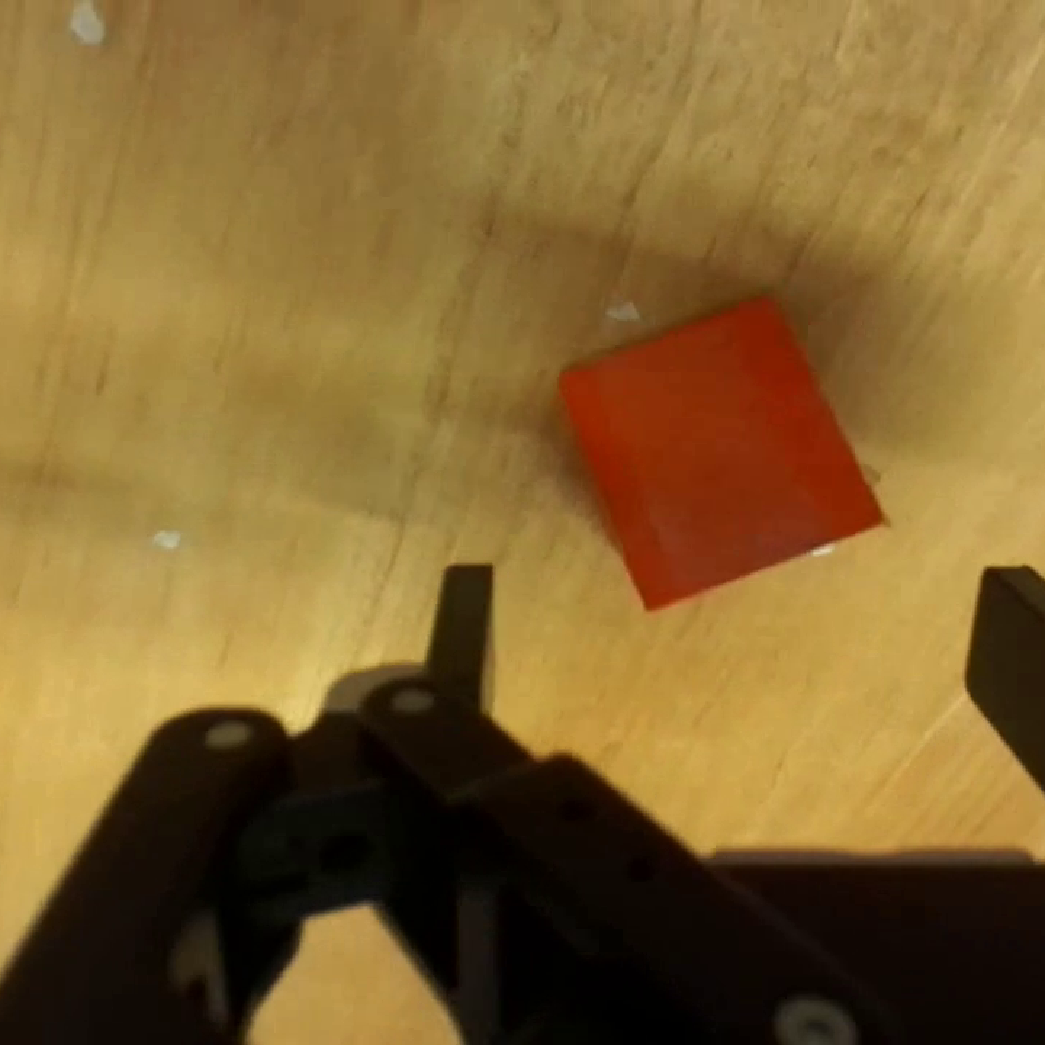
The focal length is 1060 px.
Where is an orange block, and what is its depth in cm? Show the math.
Position in the image: (730, 481)
Opposite edges: (672, 331), (764, 566)
Span in the image = √((764 - 672)² + (566 - 331)²) = 252 px
Physical span ≈ 4.4 cm
Distance = focal length × physical span / span in the image = 1060 × 4.4 / 252 = 18.5 cm
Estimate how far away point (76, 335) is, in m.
0.164
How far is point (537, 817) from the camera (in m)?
0.091
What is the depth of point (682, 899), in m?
0.080
